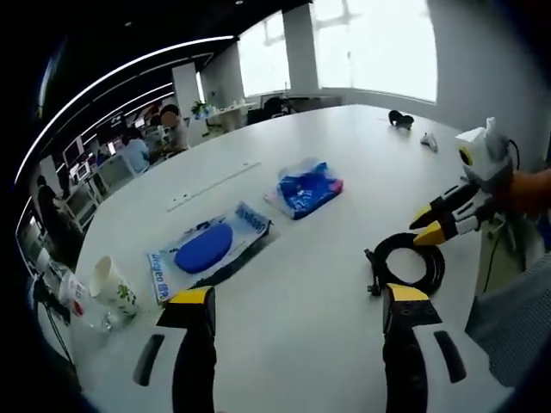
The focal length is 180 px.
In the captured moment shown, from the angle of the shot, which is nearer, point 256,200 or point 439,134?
point 256,200

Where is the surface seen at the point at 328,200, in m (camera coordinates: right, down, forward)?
(0.066, -0.023, 0.335)

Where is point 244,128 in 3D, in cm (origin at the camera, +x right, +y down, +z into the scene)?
(-28.6, -48.9, 95.9)

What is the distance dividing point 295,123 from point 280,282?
0.87 m

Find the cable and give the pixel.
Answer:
(405, 262)

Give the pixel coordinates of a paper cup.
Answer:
[110,284]

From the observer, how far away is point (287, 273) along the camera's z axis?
0.23 m

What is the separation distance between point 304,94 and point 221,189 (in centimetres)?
279.6

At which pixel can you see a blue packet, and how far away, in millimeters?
(306, 189), 346 millimeters

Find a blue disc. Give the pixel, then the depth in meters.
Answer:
(205, 251), 0.248 meters

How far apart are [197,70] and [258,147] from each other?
21.328 ft

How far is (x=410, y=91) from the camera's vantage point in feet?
4.63

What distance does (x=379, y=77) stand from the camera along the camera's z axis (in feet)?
5.19

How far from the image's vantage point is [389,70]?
4.682ft

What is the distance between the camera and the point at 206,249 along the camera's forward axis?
252mm

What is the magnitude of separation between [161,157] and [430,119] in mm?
3096

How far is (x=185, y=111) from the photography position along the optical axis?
13.132ft

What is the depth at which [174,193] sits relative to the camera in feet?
1.47

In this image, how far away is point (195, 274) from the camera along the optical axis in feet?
0.73

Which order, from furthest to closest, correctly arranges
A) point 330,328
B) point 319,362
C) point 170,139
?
point 170,139
point 330,328
point 319,362

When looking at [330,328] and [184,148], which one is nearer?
[330,328]
